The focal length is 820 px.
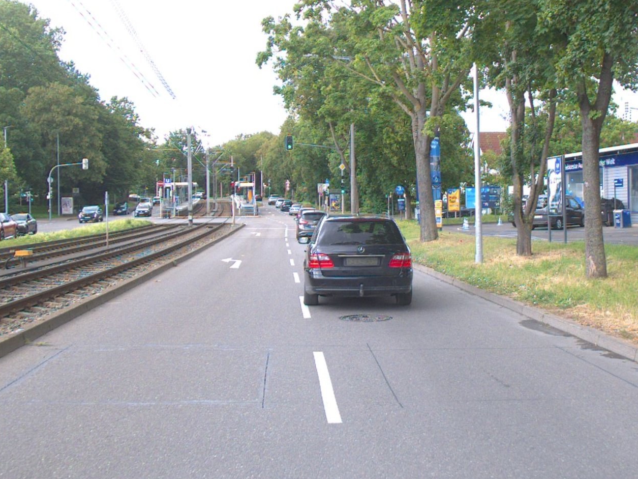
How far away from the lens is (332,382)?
296 inches

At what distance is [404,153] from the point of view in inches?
2410

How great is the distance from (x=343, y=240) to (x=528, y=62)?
8500 mm

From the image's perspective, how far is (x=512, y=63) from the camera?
18.8 meters

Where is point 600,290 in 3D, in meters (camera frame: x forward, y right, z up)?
(12.30, 4.28, -0.75)

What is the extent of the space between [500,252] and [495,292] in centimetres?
755

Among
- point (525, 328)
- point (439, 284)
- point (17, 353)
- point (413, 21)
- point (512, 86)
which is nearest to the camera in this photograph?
point (17, 353)

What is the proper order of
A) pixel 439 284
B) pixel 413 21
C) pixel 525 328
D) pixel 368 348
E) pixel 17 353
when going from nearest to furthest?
pixel 17 353 → pixel 368 348 → pixel 525 328 → pixel 413 21 → pixel 439 284

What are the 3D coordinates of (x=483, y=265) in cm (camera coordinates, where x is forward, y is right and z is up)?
(1878, 379, -58)

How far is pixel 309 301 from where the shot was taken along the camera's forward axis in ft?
43.2

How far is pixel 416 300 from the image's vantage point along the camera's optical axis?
518 inches

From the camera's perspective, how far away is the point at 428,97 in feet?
108

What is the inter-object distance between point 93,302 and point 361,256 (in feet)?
13.5

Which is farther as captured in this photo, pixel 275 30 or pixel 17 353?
pixel 275 30

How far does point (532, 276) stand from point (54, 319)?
8.64m

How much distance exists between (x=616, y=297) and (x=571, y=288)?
1.00 m

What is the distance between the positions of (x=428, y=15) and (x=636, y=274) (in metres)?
5.55

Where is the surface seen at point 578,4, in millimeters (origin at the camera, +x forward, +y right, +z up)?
(10840, 3513, 3031)

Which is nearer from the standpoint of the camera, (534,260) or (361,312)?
(361,312)

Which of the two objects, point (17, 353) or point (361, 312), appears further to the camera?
point (361, 312)

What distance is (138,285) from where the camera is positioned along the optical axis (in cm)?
1674

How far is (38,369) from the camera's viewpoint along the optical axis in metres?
8.05

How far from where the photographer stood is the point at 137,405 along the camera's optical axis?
667 centimetres
